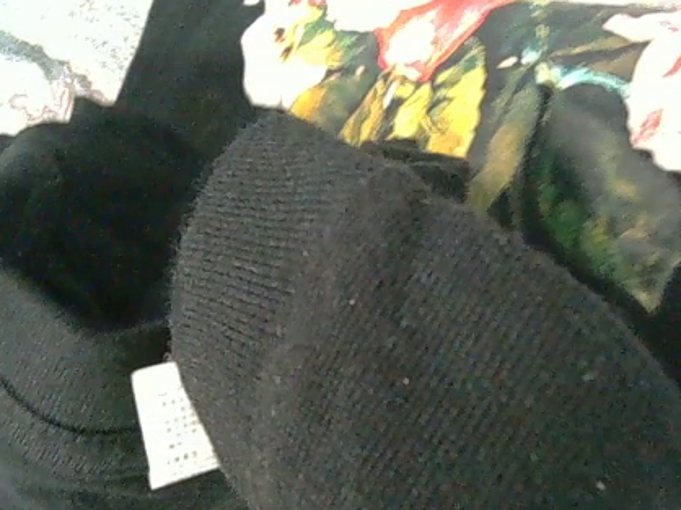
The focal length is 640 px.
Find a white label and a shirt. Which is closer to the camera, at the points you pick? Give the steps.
White label: pixel (175, 426), depth ≈ 11.4 cm
Shirt: pixel (465, 422), depth ≈ 5.4 cm
Comparison: 5.4 < 11.4
Closer: shirt
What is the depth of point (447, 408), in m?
0.06
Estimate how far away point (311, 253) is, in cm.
6.7
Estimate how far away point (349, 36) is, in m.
0.18
